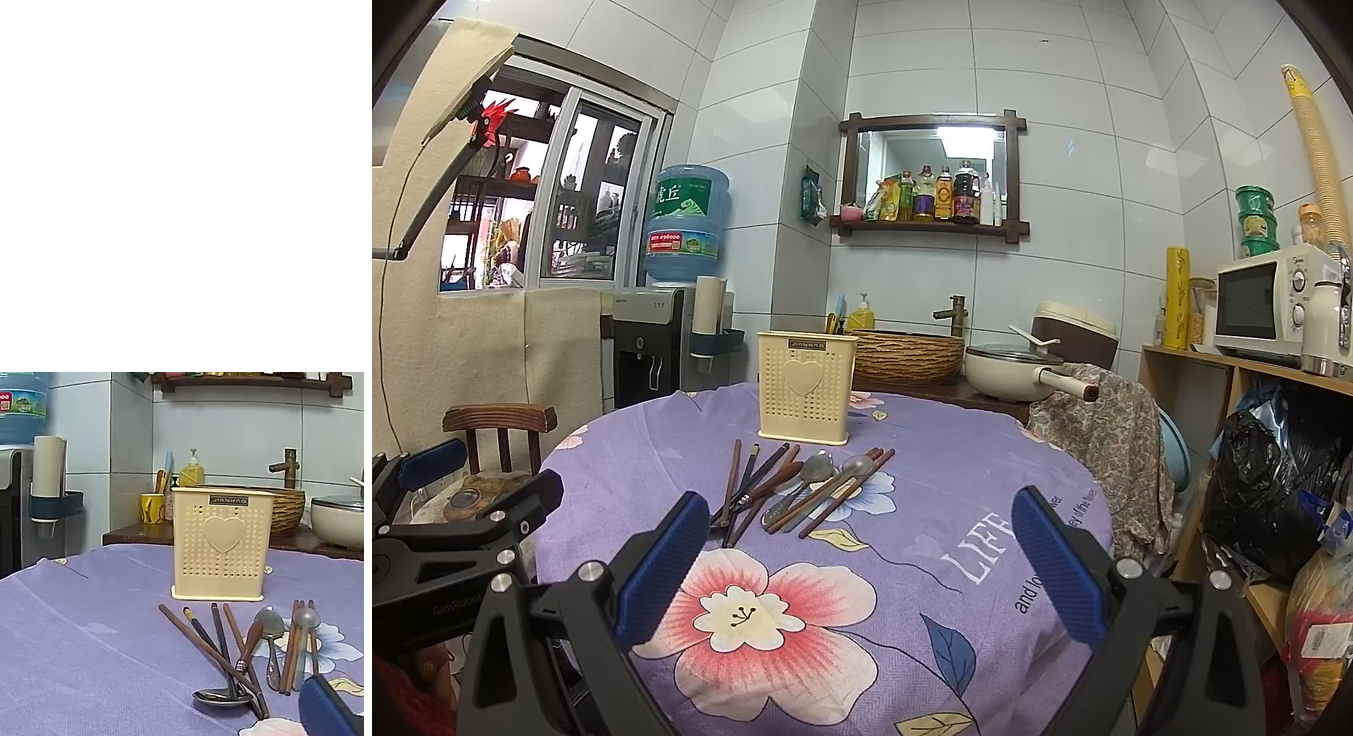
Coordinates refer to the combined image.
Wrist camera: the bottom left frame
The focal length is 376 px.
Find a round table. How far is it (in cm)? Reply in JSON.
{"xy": [84, 663], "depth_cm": 34.1}
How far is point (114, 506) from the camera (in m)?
1.188
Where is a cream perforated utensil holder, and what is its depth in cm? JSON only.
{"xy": [221, 543], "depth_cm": 50.5}
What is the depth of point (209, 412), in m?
1.362
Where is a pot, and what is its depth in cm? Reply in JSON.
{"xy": [360, 530], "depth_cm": 86.0}
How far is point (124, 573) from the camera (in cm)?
65.6
